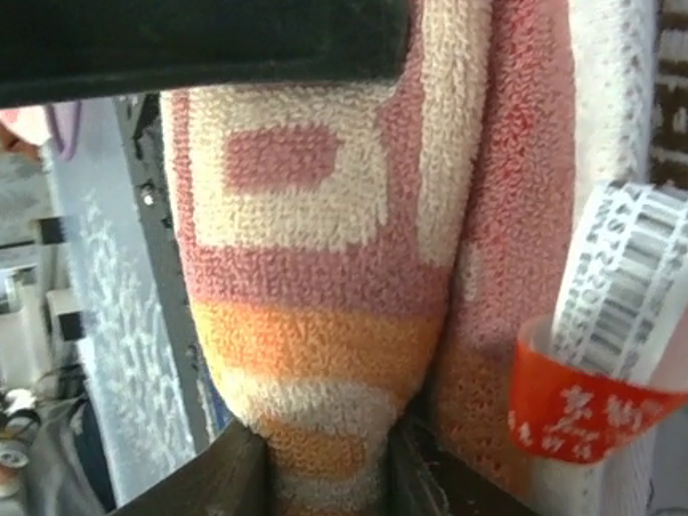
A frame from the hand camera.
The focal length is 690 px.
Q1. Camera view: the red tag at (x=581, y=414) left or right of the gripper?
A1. right

